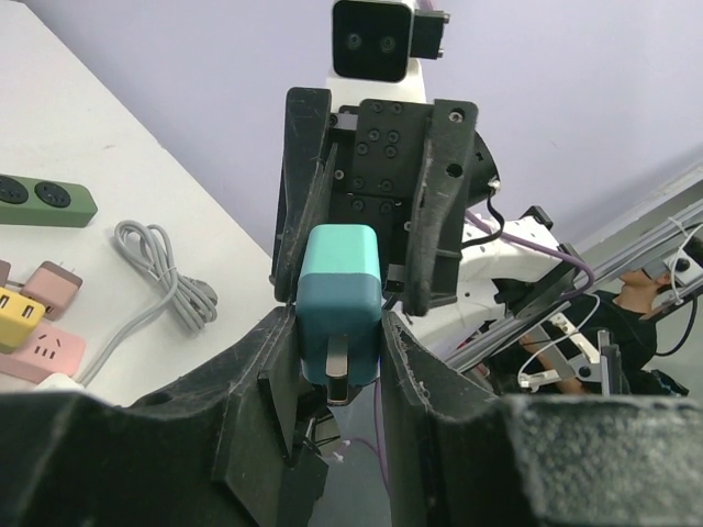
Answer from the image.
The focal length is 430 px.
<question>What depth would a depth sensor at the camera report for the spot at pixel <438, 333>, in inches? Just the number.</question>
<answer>21.1</answer>
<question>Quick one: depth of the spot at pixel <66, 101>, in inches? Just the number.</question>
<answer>25.1</answer>
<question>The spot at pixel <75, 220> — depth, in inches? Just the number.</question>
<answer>19.8</answer>
